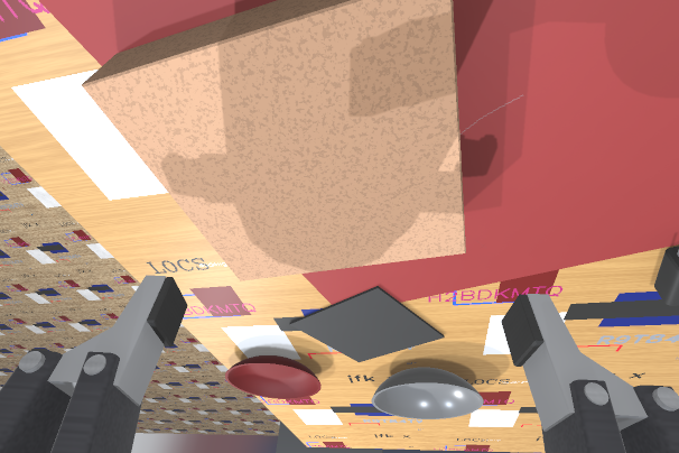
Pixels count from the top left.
- gripper lateral delta to the box at [307, 123]: Left by 0.7 inches
- side offset from the jaws to the tile at [368, 325]: Right by 0.9 inches
- forward gap from the fingertips along the gripper's pointing direction to the tile at [368, 325]: 4.2 inches
